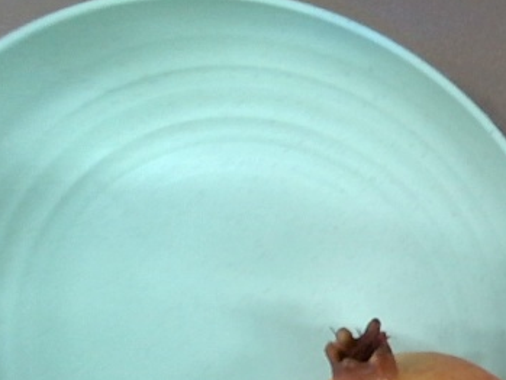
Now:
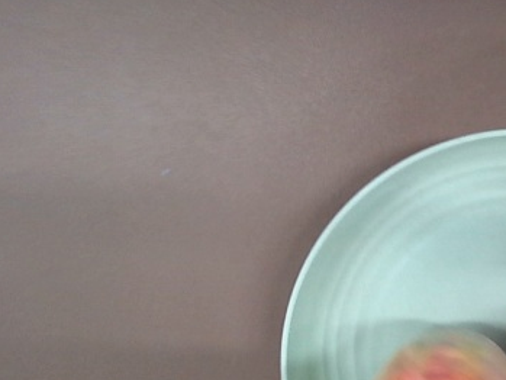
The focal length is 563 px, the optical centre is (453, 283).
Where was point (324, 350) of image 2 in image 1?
out of view
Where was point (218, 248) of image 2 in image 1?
out of view
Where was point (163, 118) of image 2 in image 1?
out of view
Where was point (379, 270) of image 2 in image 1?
[46, 206]
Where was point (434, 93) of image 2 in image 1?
out of view
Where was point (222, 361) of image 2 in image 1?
out of view
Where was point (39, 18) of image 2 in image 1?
out of view
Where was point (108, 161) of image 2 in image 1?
out of view
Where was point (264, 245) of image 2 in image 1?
out of view
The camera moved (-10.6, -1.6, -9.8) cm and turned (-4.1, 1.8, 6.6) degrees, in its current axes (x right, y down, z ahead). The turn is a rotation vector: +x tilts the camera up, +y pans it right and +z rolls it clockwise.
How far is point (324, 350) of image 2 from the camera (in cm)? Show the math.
Same point in image 1: out of view, so can't triangulate
Depth: about 27.7 cm
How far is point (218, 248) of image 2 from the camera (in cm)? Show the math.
Same point in image 1: out of view, so can't triangulate
Depth: about 27.7 cm
